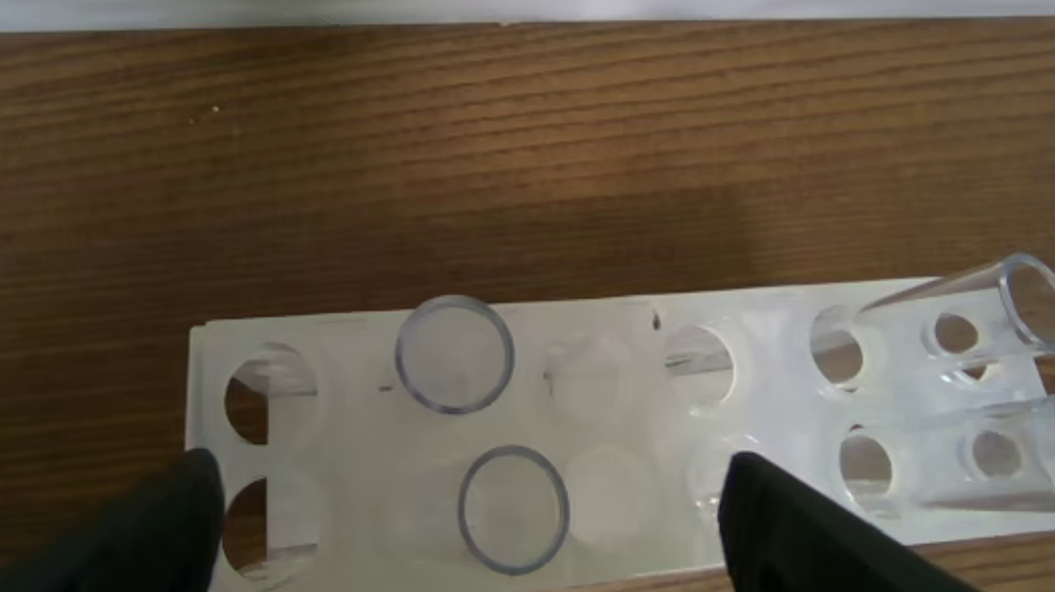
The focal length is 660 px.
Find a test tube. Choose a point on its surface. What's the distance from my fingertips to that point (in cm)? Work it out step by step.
Where the fingertips would meet: pixel (468, 492), depth ≈ 9.6 cm
Test tube: pixel (455, 352), depth ≈ 13.2 cm
Ahead = object depth − fingertip depth = 13.2 − 9.6 = 3.6 cm
Right of the fingertips ≈ -0.3 cm
Down from the fingertips ≈ -1.5 cm
Total distance = √(ahead² + right² + down²) = √(3.6² + (-0.3)² + (-1.5)²) = 3.9 cm
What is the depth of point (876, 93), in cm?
27.8
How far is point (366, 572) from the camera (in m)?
0.119
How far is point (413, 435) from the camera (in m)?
0.127
